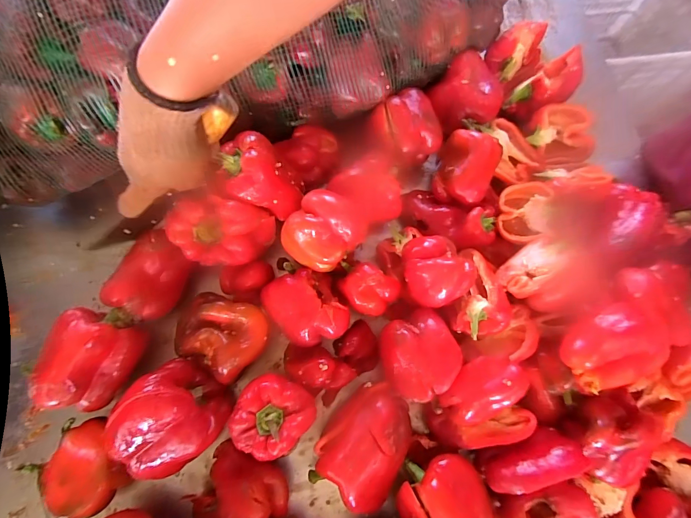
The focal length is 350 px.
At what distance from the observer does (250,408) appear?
390 mm

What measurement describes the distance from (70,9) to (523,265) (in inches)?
23.71

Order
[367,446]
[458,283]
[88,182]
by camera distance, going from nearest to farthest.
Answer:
[367,446] → [458,283] → [88,182]

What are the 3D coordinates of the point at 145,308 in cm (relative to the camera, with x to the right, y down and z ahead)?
(-24.6, 6.1, 43.0)

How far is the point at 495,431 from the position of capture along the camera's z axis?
16.71 inches

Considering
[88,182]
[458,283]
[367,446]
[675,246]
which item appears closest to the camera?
[367,446]

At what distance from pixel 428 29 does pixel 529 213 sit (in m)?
0.301

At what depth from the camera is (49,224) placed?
522 mm

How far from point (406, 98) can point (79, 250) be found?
1.729 feet

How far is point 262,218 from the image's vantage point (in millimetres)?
441

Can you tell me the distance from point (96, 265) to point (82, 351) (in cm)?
16.6

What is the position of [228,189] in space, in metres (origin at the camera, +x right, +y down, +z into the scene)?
(-0.138, -0.082, 0.409)

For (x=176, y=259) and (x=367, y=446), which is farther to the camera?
(x=176, y=259)

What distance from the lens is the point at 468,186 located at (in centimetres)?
48.1

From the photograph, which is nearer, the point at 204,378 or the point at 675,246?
the point at 204,378

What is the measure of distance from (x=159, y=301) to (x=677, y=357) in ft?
2.211

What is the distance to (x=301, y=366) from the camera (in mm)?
443

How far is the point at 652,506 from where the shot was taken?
0.425 meters

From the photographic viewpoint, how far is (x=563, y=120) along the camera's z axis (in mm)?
556

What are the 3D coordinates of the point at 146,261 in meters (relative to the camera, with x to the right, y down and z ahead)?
(-0.247, 0.003, 0.434)

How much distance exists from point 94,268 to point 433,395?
1.645ft

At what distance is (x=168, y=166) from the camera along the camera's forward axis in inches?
10.85

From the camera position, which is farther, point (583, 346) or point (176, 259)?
point (176, 259)
